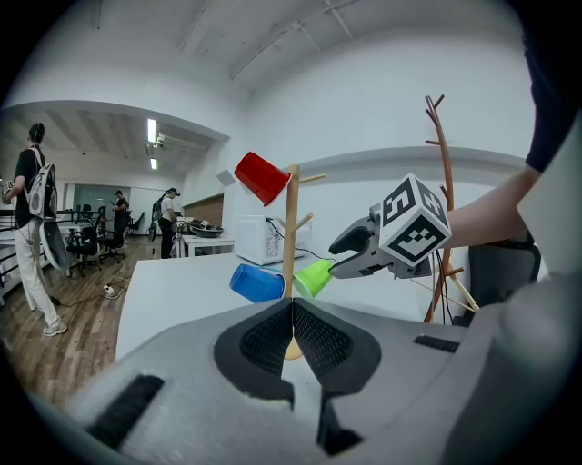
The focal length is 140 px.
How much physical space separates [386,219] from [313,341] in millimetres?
156

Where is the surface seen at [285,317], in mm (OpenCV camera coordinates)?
(-3, 64, 92)

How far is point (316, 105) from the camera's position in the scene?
95.5 centimetres

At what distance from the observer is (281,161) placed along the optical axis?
1.217m

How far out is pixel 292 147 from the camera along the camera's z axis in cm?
113.3

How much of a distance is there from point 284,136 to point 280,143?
7.3cm

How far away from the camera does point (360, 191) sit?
0.897 metres

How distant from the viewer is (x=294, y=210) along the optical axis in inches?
9.53

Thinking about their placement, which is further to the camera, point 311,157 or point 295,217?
point 311,157

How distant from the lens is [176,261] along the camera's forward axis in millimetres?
590

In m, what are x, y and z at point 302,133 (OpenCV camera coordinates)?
(0.108, -0.864, 1.063)

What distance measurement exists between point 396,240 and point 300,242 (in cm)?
69.5

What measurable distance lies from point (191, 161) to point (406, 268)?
565.2 centimetres

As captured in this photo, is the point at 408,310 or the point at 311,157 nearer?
the point at 408,310

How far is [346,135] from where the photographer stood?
0.817 metres

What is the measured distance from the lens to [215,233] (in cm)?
139.1

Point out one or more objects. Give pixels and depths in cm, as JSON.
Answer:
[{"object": "mug tree", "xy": [291, 236], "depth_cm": 24.3}]
